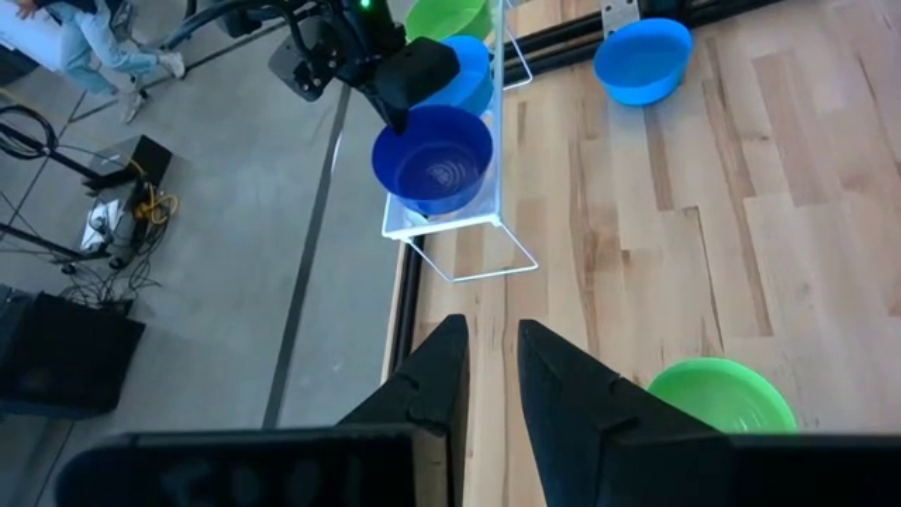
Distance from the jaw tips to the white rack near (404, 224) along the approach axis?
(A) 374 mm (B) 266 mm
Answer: (A) 374 mm
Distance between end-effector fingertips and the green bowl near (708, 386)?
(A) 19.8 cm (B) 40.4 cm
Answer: (B) 40.4 cm
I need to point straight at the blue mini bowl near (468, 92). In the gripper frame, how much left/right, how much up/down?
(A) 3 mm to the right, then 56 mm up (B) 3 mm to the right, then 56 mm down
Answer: (A) 3 mm to the right, then 56 mm up
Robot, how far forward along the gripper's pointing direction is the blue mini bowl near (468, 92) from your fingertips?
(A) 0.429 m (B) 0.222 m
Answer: (A) 0.429 m
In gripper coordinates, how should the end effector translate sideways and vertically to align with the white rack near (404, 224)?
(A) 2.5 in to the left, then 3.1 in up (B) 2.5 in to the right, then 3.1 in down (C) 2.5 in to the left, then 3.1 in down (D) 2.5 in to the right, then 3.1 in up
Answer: (C) 2.5 in to the left, then 3.1 in down
